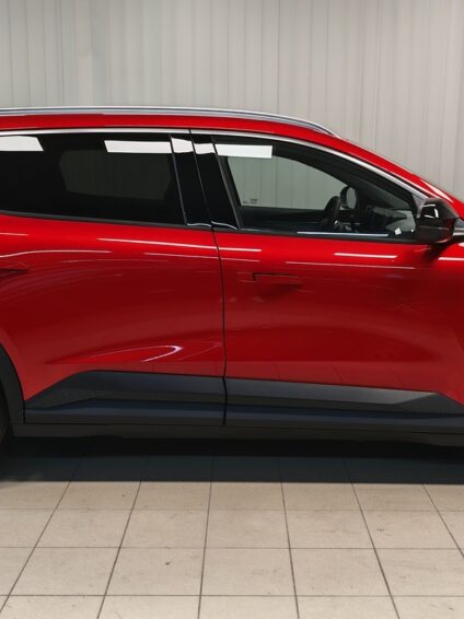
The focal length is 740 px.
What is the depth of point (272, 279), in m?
2.862
